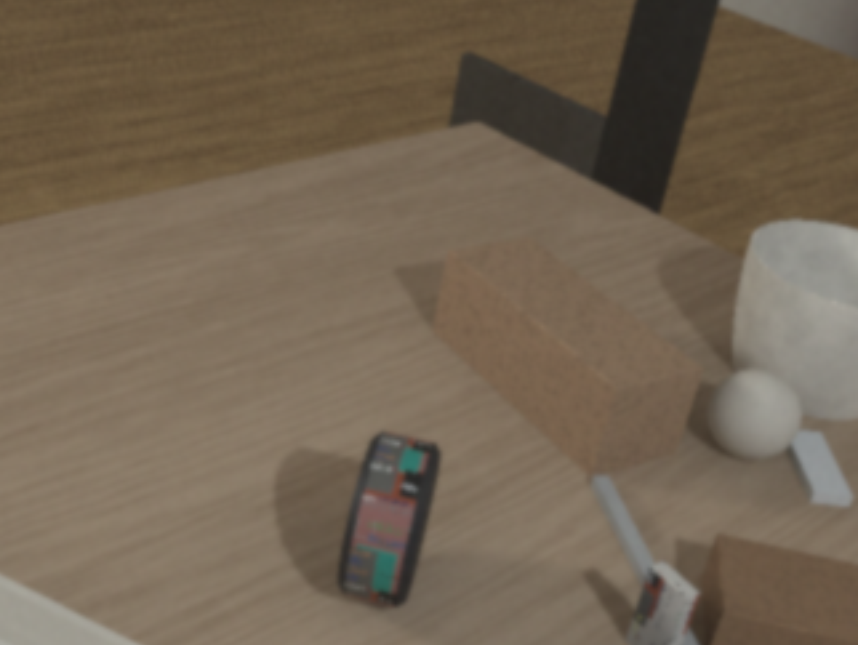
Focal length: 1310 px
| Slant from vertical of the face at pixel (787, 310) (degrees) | 4° |
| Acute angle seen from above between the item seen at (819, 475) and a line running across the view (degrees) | 88° |
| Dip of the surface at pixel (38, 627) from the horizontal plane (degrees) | 90° |
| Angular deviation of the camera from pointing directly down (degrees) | 61° |
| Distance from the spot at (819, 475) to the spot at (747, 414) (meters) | 0.06 m |
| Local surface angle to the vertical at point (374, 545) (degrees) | 19° |
